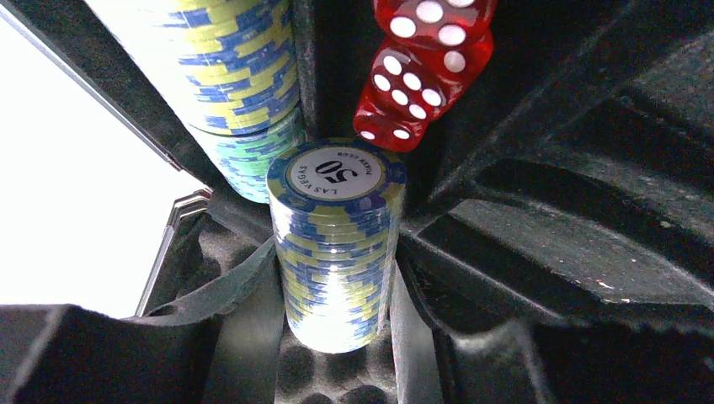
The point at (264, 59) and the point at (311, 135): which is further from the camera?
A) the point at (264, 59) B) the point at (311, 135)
B
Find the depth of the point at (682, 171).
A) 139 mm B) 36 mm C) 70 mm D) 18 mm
C
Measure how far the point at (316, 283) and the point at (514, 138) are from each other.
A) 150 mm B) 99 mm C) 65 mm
C
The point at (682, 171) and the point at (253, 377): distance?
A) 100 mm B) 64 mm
A
